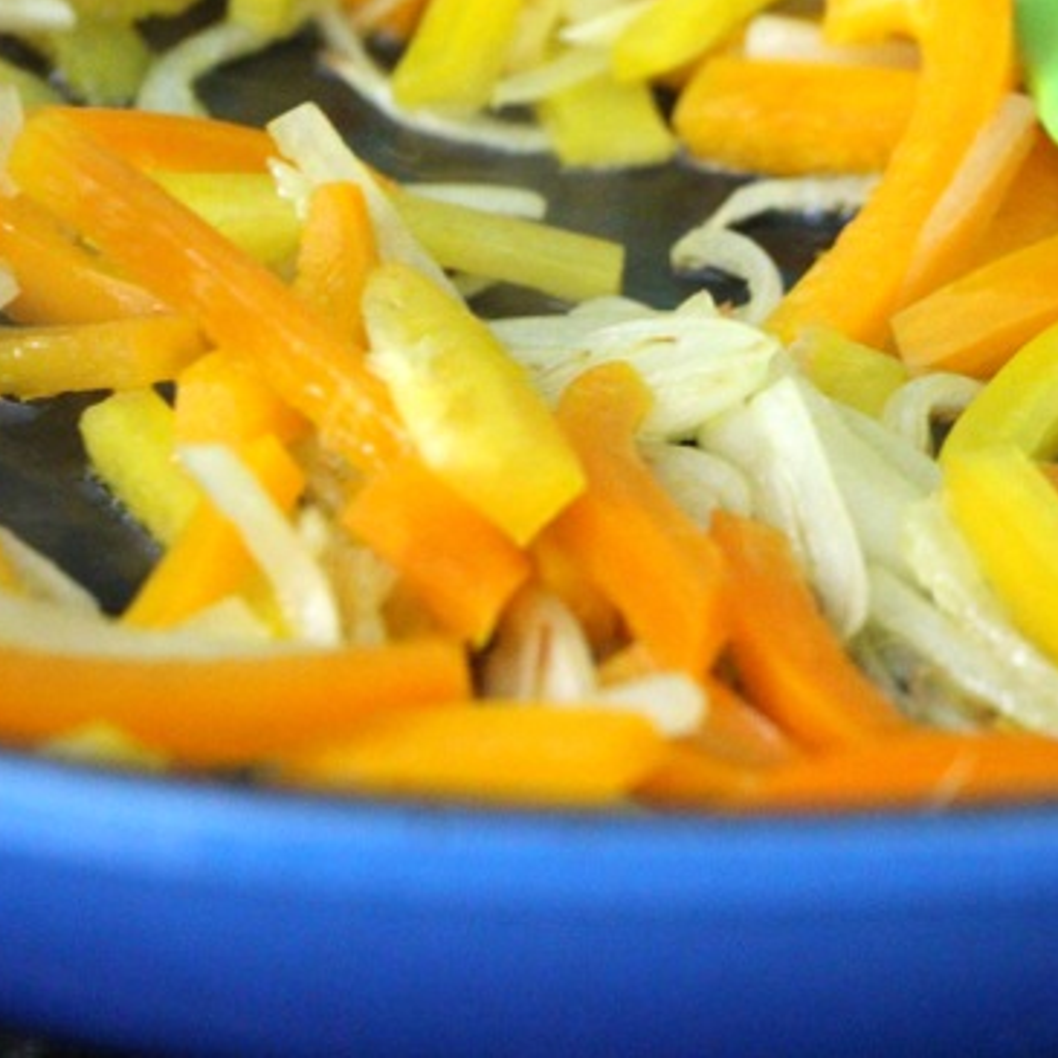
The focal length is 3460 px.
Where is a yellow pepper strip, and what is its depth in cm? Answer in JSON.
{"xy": [427, 224], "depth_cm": 42.7}
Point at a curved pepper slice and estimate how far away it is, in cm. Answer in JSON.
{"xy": [949, 100], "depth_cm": 43.3}
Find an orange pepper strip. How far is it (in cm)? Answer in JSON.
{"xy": [972, 772], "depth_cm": 31.9}
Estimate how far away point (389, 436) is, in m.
0.367
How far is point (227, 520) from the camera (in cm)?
35.8
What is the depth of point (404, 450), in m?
0.366
